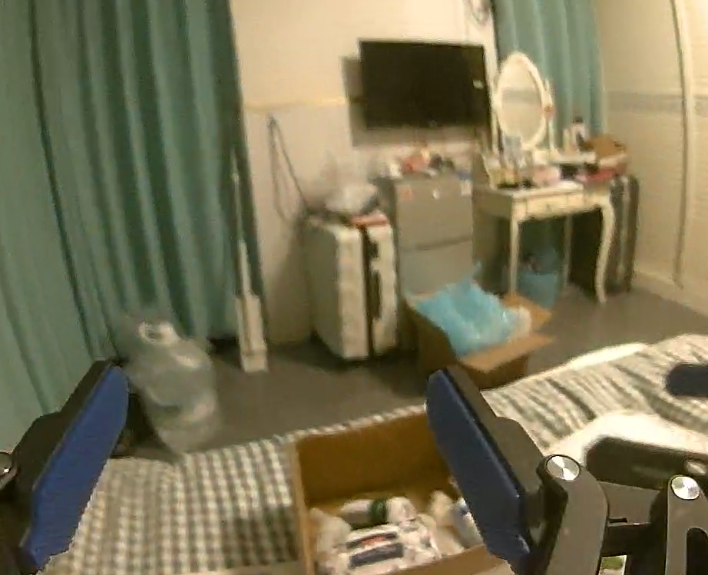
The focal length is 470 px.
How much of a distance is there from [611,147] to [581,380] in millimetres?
2088

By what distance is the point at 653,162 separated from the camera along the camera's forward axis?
2259mm

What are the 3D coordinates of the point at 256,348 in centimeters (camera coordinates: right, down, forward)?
(-43.3, 27.9, 208.0)

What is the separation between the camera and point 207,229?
2.051 m

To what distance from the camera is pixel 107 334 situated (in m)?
1.986

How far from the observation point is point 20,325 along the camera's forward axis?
3.998ft

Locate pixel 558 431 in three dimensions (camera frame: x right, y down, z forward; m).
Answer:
(0.275, 0.190, 0.565)

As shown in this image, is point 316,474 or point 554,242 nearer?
point 316,474

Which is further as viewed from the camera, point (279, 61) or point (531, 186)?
point (531, 186)

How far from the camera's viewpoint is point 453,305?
5.762ft

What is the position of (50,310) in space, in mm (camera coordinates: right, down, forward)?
(-1130, 110, 1515)

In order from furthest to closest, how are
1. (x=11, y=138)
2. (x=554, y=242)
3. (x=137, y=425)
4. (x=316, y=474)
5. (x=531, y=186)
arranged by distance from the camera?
(x=554, y=242) → (x=531, y=186) → (x=137, y=425) → (x=11, y=138) → (x=316, y=474)

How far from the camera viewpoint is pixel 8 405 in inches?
40.68

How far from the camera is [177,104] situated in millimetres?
1859

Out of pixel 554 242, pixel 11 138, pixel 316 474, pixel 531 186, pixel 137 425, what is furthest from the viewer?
pixel 554 242

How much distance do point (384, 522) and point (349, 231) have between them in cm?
145.9

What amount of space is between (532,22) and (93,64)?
2.227 metres

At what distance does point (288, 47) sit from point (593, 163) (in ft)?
5.412

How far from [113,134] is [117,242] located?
19.06 inches

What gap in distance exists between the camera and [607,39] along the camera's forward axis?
7.554ft

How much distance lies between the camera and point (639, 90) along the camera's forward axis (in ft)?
7.250

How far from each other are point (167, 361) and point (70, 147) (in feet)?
3.463
